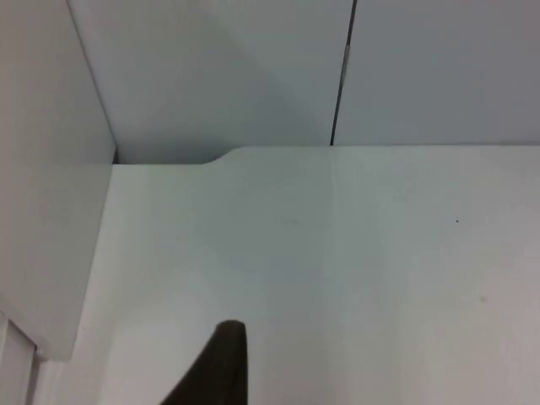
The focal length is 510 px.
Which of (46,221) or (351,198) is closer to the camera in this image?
(46,221)

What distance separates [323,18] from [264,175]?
185 mm

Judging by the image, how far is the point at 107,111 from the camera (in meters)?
0.564

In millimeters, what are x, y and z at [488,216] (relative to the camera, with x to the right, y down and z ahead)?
(239, -1, 564)

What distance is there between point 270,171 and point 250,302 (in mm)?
168

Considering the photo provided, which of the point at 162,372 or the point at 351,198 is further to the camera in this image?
the point at 351,198

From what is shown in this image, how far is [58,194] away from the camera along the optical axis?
17.12 inches

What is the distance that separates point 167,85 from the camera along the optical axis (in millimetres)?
537

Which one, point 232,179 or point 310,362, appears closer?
point 310,362

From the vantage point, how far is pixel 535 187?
1.930 ft

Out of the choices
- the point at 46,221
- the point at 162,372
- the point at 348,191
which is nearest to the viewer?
the point at 46,221

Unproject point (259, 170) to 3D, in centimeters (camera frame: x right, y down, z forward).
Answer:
(-1.1, -5.4, 59.4)

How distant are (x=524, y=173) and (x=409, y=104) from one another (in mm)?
162

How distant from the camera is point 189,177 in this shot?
23.05 inches

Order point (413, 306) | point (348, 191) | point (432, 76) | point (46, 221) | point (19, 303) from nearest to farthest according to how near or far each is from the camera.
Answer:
1. point (19, 303)
2. point (46, 221)
3. point (413, 306)
4. point (432, 76)
5. point (348, 191)

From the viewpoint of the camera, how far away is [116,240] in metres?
0.535

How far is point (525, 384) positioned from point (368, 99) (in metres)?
0.317

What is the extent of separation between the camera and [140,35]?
1.596 feet

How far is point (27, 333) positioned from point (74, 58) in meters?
0.244

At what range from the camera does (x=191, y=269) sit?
51.7 cm

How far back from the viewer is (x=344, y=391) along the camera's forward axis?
17.76 inches

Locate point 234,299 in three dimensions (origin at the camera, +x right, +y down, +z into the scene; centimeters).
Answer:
(-3.4, 8.0, 49.9)

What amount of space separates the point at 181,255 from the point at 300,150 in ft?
0.639
